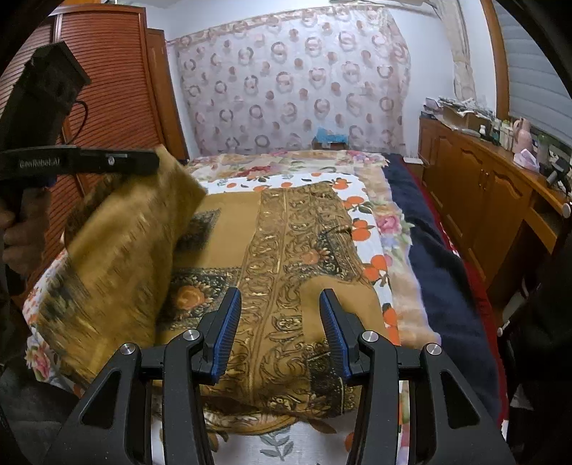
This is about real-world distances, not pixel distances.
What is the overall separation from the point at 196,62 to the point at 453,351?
8.920ft

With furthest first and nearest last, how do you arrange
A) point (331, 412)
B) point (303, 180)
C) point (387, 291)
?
point (303, 180)
point (387, 291)
point (331, 412)

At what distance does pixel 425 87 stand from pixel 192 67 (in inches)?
92.09

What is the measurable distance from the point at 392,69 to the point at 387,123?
555 millimetres

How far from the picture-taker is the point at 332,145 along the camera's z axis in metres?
1.814

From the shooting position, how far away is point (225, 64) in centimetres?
166.4

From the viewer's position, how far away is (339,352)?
0.072 meters

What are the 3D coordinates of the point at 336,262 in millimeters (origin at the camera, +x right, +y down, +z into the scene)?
(48, 28, 205)

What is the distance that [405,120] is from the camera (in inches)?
67.22

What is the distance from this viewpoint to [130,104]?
0.920m

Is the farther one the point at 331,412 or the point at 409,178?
the point at 409,178

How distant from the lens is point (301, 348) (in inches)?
5.00

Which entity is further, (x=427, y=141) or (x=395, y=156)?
(x=427, y=141)

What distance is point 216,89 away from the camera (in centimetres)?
183.4

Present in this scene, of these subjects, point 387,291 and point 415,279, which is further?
point 415,279

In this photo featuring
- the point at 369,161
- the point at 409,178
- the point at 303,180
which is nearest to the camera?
the point at 303,180

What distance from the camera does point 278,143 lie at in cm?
210.9

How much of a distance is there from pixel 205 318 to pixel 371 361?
0.227 ft

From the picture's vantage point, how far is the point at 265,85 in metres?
1.772

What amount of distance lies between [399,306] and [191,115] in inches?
98.84

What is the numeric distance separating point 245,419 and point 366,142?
220.9 cm

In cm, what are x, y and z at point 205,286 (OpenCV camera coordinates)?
(-8.3, 5.5, 21.3)

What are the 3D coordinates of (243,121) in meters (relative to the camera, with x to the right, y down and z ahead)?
(-0.426, -1.128, 2.027)
